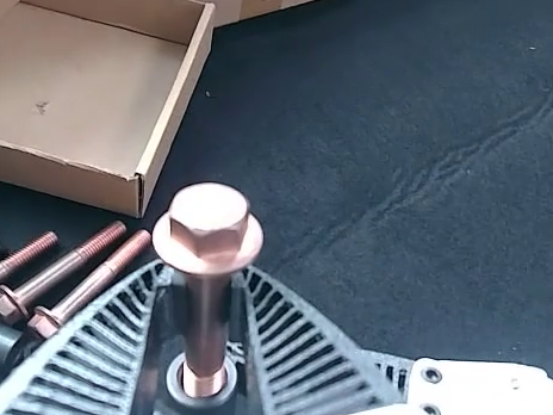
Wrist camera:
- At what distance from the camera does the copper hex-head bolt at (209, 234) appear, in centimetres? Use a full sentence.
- Seen from the camera, the copper hex-head bolt at (209, 234) lies at a depth of 11.1 cm.
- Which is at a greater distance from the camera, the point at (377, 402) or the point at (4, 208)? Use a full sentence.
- Between the point at (4, 208) and the point at (377, 402), the one that lies farther from the camera is the point at (4, 208).
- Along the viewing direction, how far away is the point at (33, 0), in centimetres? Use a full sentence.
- The distance from the camera to the point at (33, 0) is 39.4 cm.
